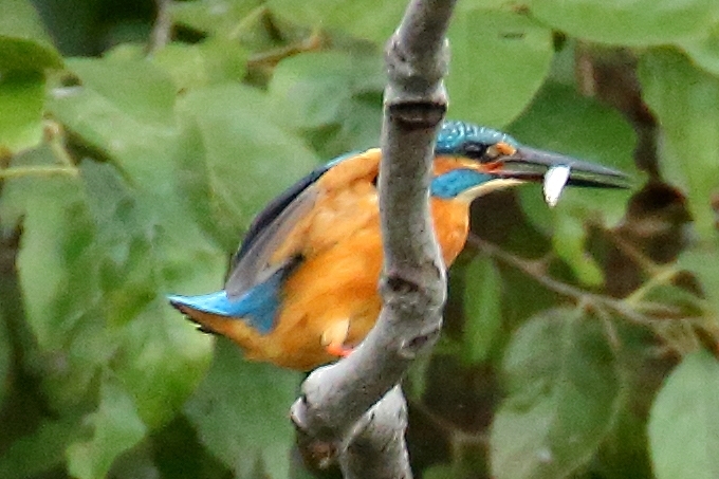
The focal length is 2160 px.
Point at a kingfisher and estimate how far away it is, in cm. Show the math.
Location: (343, 245)
Opposite edges: (200, 328), (612, 169)
Size in the image = √((612 − 200)² + (328 − 169)²) = 442 px
Physical size ≈ 15.0 cm
Depth = focal length × physical size / size in the image = 2160 × 15.0 / 442 = 73.3 cm
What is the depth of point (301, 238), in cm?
72.8
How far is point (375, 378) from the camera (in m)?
0.641
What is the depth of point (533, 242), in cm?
100.5
